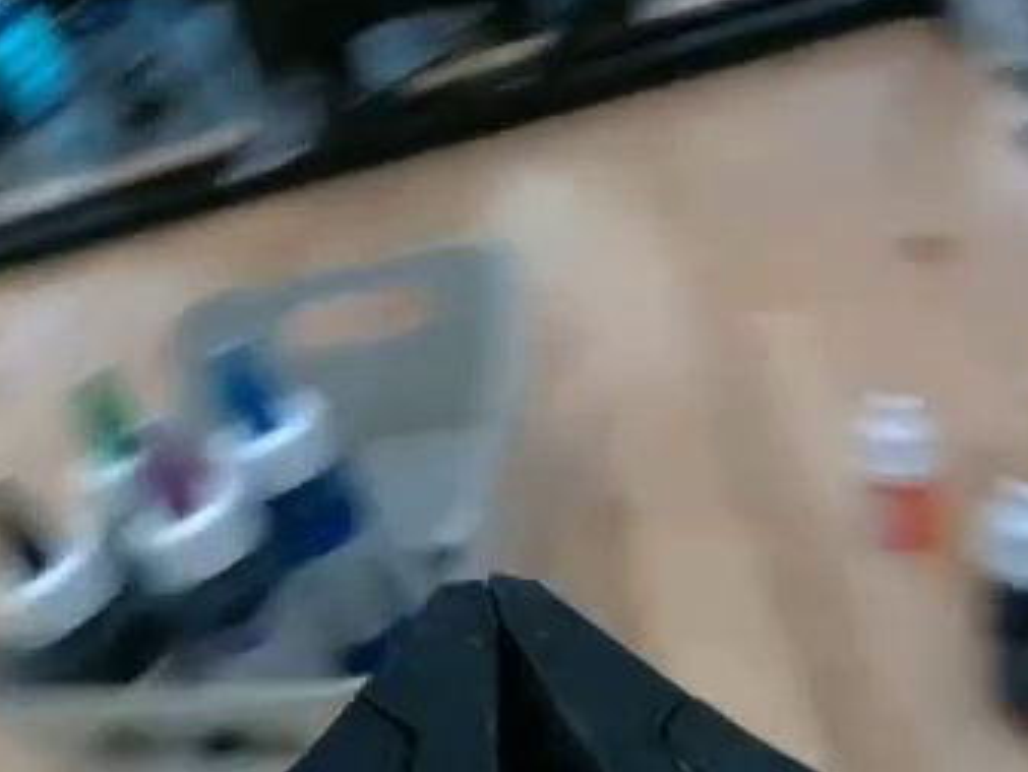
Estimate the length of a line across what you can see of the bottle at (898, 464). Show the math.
Real size ≈ 4.5 cm
Endpoints: (895, 397), (902, 549)
Apparent size = √((902 − 895)² + (549 − 397)²) = 152 px
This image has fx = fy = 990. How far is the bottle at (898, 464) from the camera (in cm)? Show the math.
Distance from the camera = focal length × real size / apparent size = 990 × 4.5 / 152 = 29.3 cm
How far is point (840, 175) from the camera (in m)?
0.47
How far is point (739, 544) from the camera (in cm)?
31.4
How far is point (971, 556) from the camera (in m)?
0.28
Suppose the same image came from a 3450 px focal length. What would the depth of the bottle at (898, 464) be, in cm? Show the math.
Distance from the camera = focal length × real size / apparent size = 3450 × 4.5 / 152 = 102.1 cm
